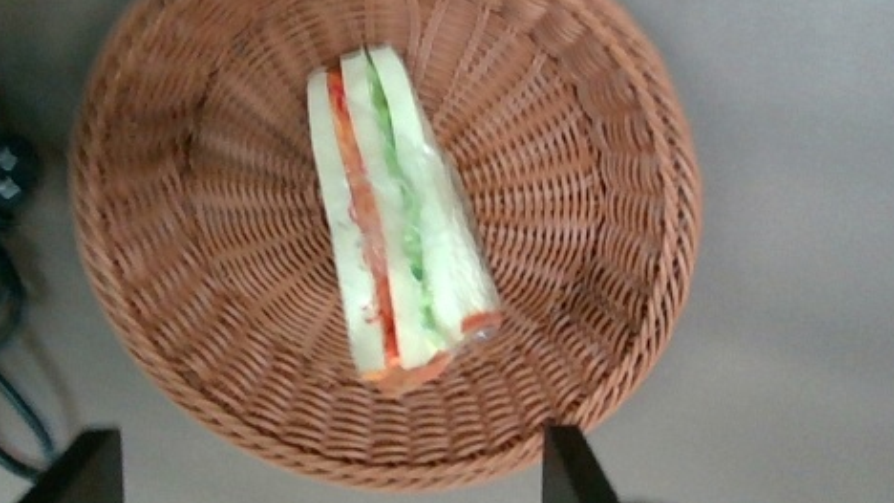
The basket — depth? Roughly is fine.
37 cm.
What is the depth value of the sandwich? Roughly is fine.
28 cm.
Can you estimate how wide the sandwich actually is? Roughly is fine.
6 cm.
